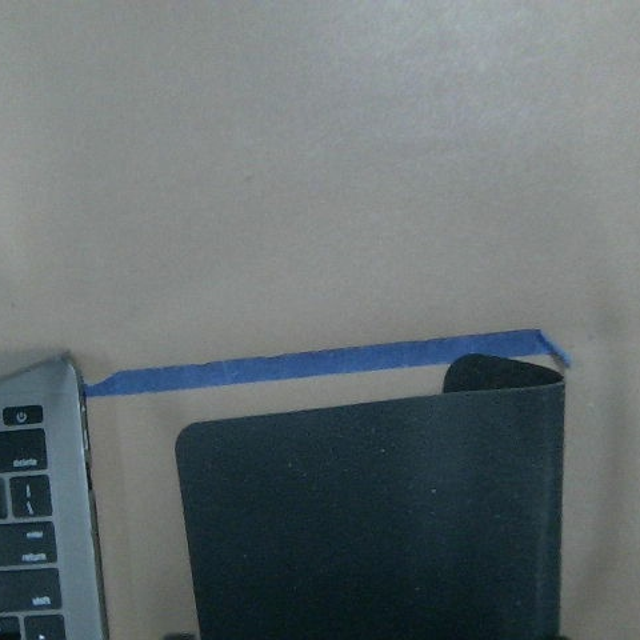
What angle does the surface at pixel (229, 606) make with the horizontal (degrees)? 4°
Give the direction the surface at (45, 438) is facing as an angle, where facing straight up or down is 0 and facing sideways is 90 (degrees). 1°
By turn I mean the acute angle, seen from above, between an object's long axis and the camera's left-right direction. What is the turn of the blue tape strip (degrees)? 5°
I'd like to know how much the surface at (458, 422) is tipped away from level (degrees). 24°
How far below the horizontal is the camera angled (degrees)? 84°
